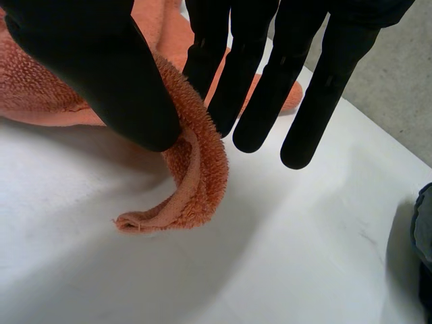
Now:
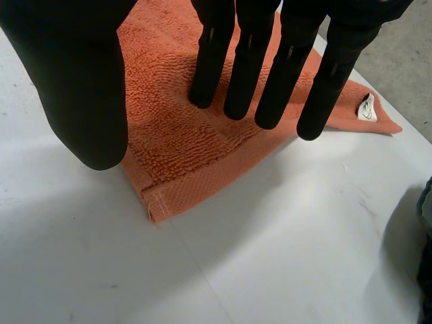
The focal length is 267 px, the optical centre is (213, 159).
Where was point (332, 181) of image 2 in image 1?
[335, 218]
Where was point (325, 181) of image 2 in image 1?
[330, 221]
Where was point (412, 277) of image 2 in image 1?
[415, 296]
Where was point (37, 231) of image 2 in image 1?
out of view
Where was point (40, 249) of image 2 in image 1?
out of view
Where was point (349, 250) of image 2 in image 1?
[361, 283]
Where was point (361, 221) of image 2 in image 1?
[365, 251]
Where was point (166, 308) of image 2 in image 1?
out of view
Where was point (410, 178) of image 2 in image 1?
[398, 195]
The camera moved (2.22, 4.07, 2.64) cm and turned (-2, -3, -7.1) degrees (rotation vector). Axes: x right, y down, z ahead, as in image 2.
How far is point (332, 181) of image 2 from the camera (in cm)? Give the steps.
Same point in image 1: (335, 218)
Lens distortion: small
Without the rotation = (335, 218) rotated by (2, 3, 7.1) degrees = (343, 225)
Parallax in y = 225 - 181 = 44 px
Pixels from centre = 225 - 159 = 66 px
Depth = (focal length * move down - pixels from centre * move ahead) / parallax = (267 * 4.07 - 66 * 2.64) / 44 = (1086.69 - 174.24) / 44 = 912.45 / 44 = 20.7 cm
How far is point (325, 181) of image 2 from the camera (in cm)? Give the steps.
Same point in image 1: (330, 221)
Lens distortion: small
Without the rotation = (330, 221) rotated by (2, 3, 7.1) degrees = (338, 228)
Parallax in y = 228 - 181 = 47 px
Pixels from centre = 228 - 159 = 69 px
Depth = (focal length * move down - pixels from centre * move ahead) / parallax = (267 * 4.07 - 69 * 2.64) / 47 = (1086.69 - 182.16) / 47 = 904.53 / 47 = 19.2 cm
